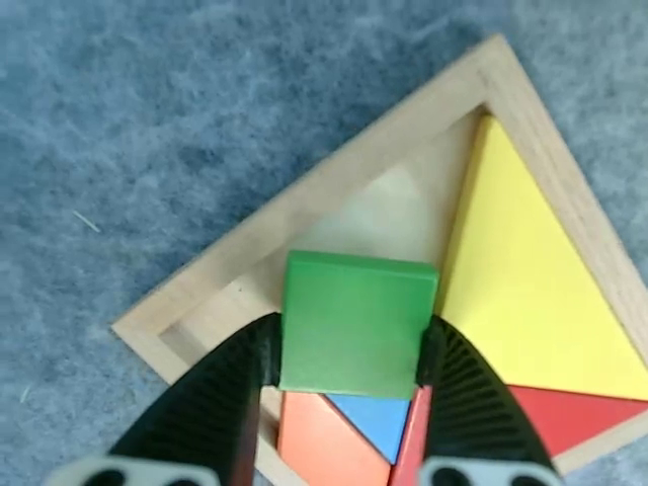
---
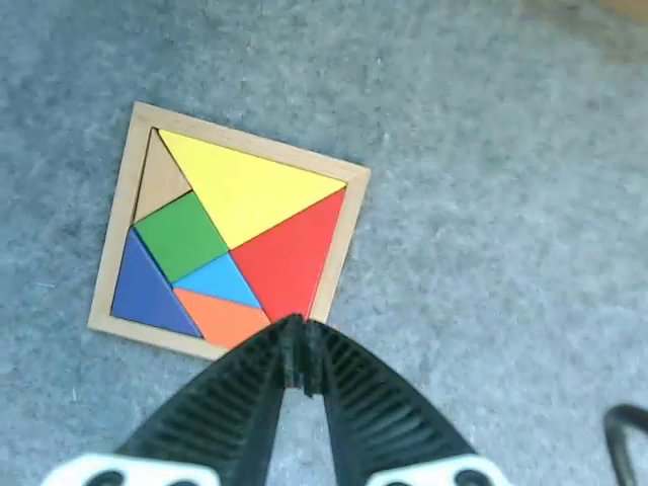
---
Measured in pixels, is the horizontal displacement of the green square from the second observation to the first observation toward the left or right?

right

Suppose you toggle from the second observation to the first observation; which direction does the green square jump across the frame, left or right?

right

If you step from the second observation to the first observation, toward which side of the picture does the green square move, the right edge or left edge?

right edge

